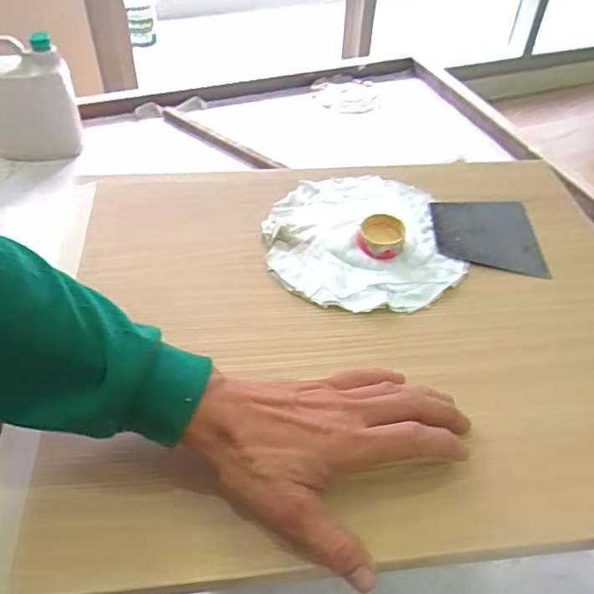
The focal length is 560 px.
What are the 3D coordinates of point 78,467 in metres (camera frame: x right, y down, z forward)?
(-0.139, 0.108, 0.354)

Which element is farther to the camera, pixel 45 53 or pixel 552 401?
pixel 45 53

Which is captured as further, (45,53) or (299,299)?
(45,53)

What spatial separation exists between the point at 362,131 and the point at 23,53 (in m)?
0.816

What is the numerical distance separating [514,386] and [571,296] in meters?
0.119

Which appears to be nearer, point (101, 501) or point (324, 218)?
point (101, 501)

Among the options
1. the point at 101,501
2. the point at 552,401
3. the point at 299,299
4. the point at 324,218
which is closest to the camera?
the point at 101,501

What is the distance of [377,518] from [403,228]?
9.87 inches

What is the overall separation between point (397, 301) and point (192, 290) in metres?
0.170

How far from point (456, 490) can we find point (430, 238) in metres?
0.237

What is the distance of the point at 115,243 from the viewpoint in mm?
500

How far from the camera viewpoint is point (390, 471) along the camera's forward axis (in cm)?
35.7

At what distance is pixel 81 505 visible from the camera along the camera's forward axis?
0.336 meters

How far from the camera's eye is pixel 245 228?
0.518 metres

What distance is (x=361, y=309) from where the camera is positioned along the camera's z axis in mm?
454

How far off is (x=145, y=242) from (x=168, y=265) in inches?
1.42

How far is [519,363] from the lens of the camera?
41.9 cm

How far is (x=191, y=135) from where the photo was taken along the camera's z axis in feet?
4.461

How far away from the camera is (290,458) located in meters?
0.314

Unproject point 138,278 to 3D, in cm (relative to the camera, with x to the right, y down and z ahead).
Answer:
(-13.5, -1.6, 47.7)

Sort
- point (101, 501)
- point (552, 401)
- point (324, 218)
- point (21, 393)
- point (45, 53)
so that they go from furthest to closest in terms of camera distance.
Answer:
point (45, 53)
point (324, 218)
point (552, 401)
point (101, 501)
point (21, 393)

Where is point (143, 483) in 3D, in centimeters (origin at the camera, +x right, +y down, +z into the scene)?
(-9.6, 11.7, 34.9)

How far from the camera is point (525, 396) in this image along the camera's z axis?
0.401 meters
